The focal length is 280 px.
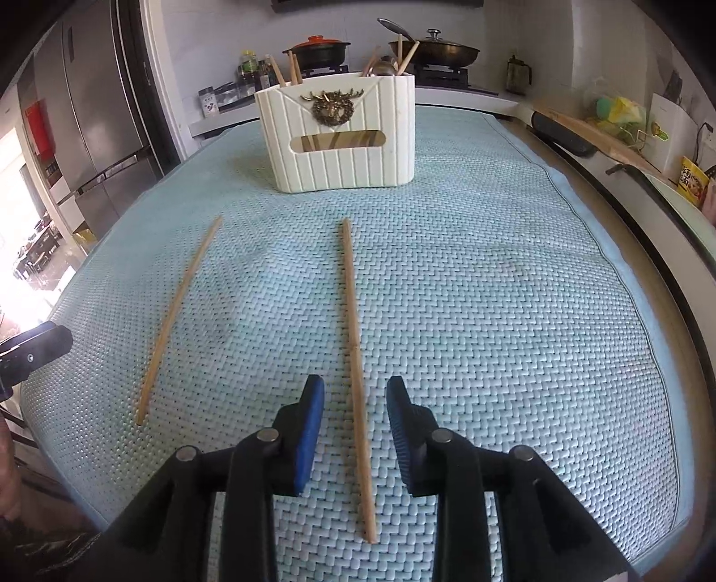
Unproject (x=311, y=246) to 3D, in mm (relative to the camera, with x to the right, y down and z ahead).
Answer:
(-36, -53, 225)

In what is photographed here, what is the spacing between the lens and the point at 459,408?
0.428 ft

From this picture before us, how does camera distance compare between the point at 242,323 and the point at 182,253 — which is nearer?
the point at 242,323

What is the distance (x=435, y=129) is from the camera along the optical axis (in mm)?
430

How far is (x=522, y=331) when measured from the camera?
0.507ft

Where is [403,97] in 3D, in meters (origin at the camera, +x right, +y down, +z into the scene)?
(0.046, -0.199, 0.198)

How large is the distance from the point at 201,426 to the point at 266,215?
21.2 cm

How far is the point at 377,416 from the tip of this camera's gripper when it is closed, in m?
0.021

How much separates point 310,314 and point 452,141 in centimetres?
40.3

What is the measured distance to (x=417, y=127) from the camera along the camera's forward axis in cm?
44.0

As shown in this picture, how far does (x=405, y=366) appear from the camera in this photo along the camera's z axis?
14.9 centimetres

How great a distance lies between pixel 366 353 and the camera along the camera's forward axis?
6.18 inches

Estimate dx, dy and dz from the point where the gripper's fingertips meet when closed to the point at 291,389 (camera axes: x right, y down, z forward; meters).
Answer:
(-0.036, 0.008, 0.017)

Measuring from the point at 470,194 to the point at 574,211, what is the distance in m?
0.147

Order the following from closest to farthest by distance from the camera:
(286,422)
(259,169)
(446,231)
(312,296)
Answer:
(286,422)
(312,296)
(446,231)
(259,169)

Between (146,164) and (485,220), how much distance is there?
3.655 feet

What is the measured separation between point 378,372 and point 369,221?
14.3 cm

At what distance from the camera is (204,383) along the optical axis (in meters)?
0.150

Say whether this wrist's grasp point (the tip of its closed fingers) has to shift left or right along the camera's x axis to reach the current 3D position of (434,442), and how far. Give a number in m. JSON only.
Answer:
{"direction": "right", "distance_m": 0.023}

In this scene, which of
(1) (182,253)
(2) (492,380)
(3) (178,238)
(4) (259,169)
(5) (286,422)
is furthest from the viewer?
(4) (259,169)

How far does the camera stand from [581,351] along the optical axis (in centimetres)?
13.7

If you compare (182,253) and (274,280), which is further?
(182,253)

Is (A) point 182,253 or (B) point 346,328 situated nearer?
(B) point 346,328

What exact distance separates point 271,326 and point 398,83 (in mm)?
236

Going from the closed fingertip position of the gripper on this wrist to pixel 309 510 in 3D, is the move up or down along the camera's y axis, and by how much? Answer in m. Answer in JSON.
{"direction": "down", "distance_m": 0.058}

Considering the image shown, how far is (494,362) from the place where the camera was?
14.4 cm

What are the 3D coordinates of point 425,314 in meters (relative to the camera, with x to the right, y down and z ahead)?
(0.045, 0.003, 0.170)
